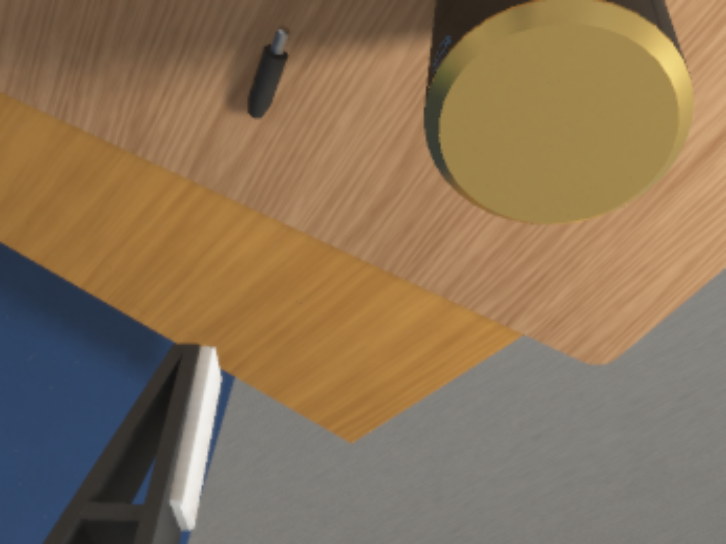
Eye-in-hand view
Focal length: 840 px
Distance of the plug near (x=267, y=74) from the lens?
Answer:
33.3 cm
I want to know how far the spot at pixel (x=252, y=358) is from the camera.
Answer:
47.3 cm
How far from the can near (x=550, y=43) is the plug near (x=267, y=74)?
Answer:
16.6 cm
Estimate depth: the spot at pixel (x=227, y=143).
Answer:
37.1 cm
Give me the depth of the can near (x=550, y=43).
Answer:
19.0 cm
